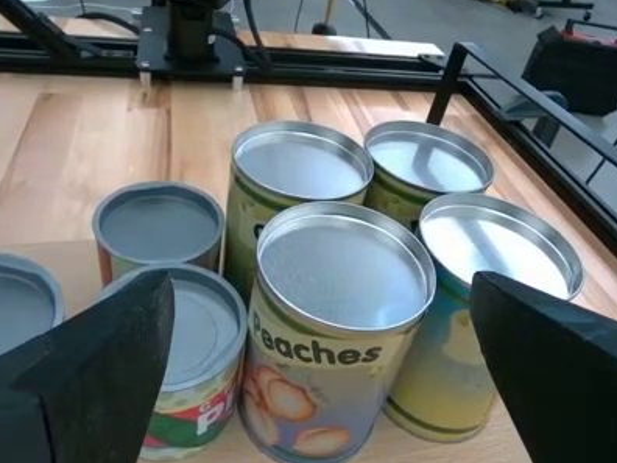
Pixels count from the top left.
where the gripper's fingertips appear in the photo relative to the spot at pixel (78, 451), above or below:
Above.
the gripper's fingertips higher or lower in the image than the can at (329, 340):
Higher.
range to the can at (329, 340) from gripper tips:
6.6 cm.
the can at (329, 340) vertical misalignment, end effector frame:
Down 4.7 cm.
